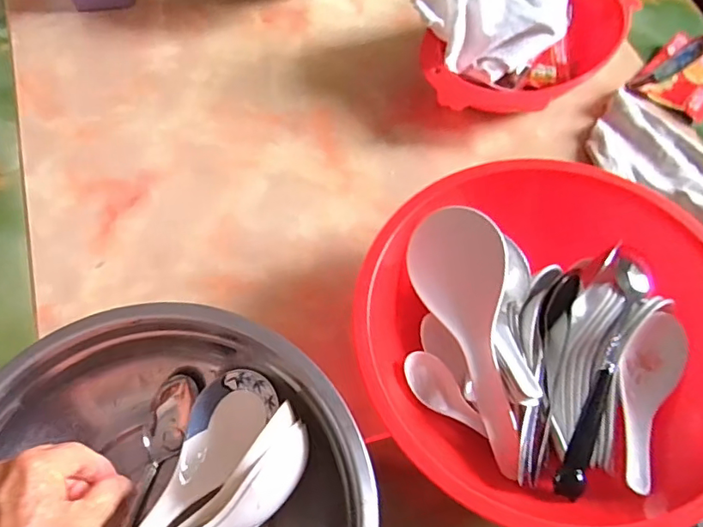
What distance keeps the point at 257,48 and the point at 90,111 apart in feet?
0.571

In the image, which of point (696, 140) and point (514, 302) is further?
point (696, 140)

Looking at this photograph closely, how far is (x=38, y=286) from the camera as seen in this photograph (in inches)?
16.63

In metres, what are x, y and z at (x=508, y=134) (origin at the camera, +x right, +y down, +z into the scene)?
(0.139, -0.114, 0.515)

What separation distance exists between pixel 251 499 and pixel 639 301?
0.958ft

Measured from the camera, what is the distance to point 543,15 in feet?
1.675

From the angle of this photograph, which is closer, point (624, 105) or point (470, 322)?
point (470, 322)

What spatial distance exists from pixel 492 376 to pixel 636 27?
430 mm

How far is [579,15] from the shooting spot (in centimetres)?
54.1

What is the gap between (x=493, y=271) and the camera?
0.369 metres

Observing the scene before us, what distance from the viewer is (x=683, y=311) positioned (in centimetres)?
38.5

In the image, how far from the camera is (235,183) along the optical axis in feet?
1.570

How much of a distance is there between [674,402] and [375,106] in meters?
0.347

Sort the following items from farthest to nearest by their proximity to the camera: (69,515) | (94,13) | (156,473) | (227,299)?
(94,13) > (227,299) > (156,473) > (69,515)

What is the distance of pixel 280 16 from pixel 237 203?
0.230m

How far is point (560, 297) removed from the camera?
387 mm

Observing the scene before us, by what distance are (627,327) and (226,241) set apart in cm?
30.5

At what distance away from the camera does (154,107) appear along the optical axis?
51.5cm

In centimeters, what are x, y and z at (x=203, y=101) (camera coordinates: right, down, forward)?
(-14.2, -15.2, 52.1)

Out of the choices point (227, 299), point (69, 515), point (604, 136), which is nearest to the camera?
point (69, 515)

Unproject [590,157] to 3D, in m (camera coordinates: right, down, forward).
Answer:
(0.207, -0.090, 0.503)

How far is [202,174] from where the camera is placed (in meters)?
0.479
